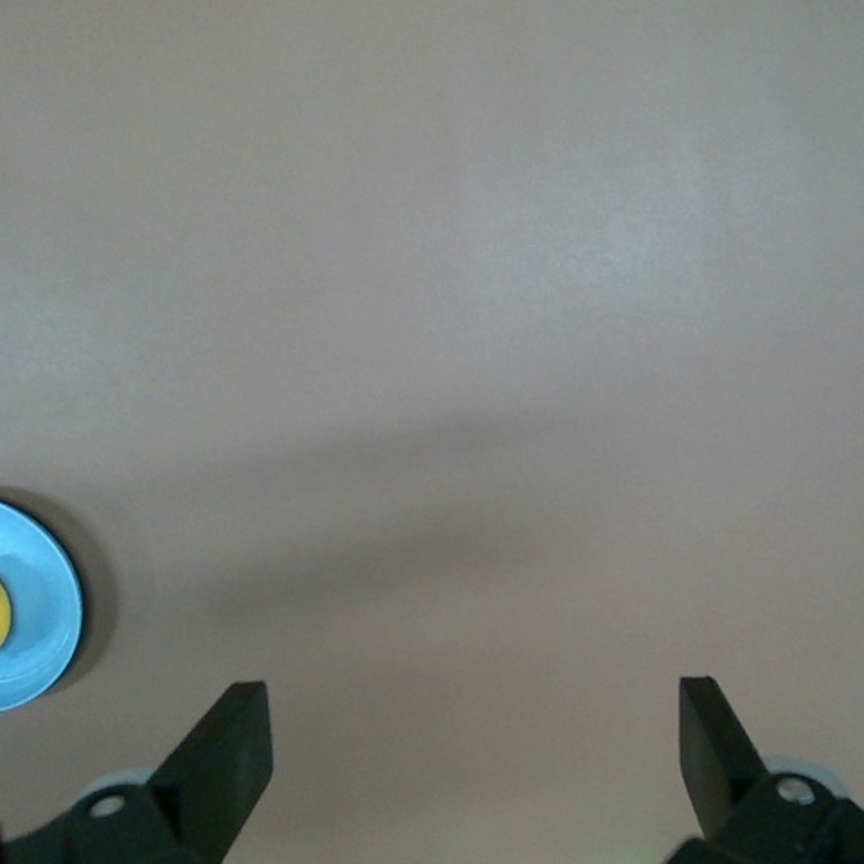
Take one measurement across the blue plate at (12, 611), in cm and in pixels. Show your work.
True size ≈ 17.6 cm
Endpoints: (12, 508), (12, 708)
Apparent size = 708 − 508 = 200 px
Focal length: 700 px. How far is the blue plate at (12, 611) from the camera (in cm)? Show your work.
Distance from the camera = focal length × true size / apparent size = 700 × 17.6 / 200 = 61.6 cm
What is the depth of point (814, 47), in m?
0.549
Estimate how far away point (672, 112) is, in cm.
55.6
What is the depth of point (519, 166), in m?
0.561
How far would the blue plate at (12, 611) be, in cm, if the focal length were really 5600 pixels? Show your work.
Distance from the camera = focal length × true size / apparent size = 5600 × 17.6 / 200 = 492.8 cm
